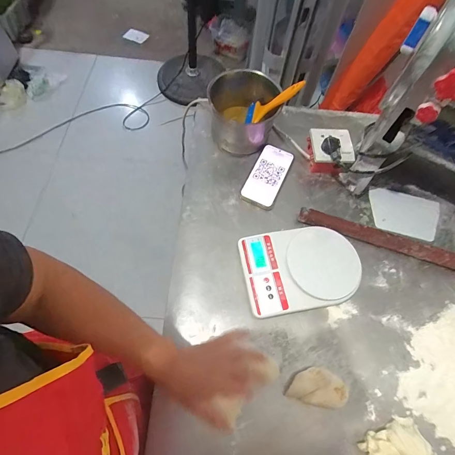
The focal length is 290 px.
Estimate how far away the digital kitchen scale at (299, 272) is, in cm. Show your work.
Edge pixels: (244, 279), (360, 258)
Physical size across the view: about 21.8 cm
Size in the image = sqrt((360 - 244)^2 + (279 - 258)^2) = 118 px
Distance = focal length * physical size / size in the image = 290 * 21.8 / 118 = 53.6 cm
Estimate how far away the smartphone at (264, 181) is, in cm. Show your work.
Edge pixels: (279, 148), (254, 203)
Physical size across the view: about 13.4 cm
Size in the image = sqrt((279 - 254)^2 + (203 - 148)^2) = 60 px
Distance = focal length * physical size / size in the image = 290 * 13.4 / 60 = 64.8 cm
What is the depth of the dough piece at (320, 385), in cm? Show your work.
Edge pixels: (292, 377), (347, 398)
Physical size across the view: about 9.4 cm
Size in the image = sqrt((347 - 292)^2 + (398 - 377)^2) = 59 px
Distance = focal length * physical size / size in the image = 290 * 9.4 / 59 = 46.2 cm
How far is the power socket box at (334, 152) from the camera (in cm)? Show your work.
Edge pixels: (308, 151), (354, 151)
Physical size across the view: about 10.2 cm
Size in the image = 354 - 308 = 46 px
Distance = focal length * physical size / size in the image = 290 * 10.2 / 46 = 64.3 cm
